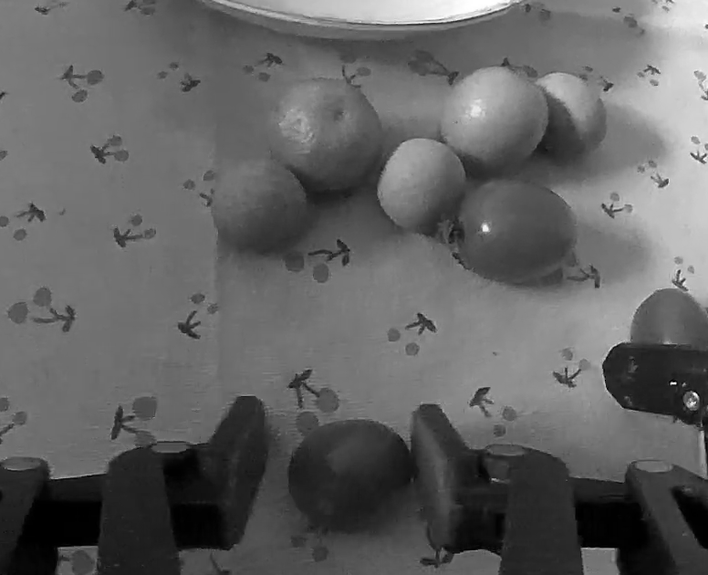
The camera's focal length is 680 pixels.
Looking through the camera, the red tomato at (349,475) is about 14.6 centimetres away.
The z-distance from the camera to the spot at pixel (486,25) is 25.6 centimetres.
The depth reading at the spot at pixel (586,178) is 23.1 centimetres.
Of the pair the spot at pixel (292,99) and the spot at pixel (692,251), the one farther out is the spot at pixel (692,251).
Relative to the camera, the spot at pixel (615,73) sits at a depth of 25.8 centimetres.
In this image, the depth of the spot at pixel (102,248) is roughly 18.8 centimetres.
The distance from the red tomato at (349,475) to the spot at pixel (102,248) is 9.8 centimetres.
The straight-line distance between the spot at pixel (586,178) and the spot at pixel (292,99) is 10.9 centimetres.
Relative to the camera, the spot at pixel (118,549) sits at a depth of 7.4 centimetres.
